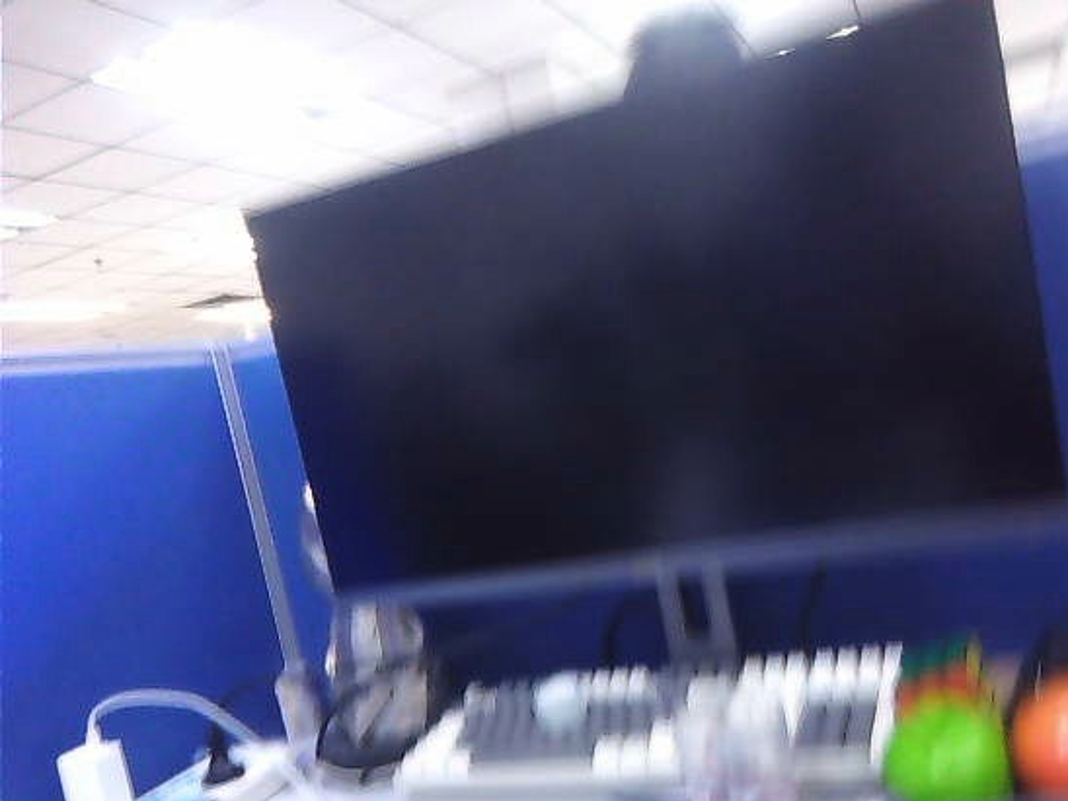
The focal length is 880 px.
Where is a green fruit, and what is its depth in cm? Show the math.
Pixel: (946, 761)
Edges: (886, 760), (1006, 749)
Span in the image = sqrt((1006 - 886)^2 + (760 - 749)^2) = 121 px
True span ≈ 7.5 cm
Distance = focal length * true span / span in the image = 880 * 7.5 / 121 = 54.5 cm
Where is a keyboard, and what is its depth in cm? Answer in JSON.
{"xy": [488, 749], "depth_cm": 79.8}
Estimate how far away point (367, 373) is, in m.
0.777
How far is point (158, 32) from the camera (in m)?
2.693
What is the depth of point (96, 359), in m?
0.911
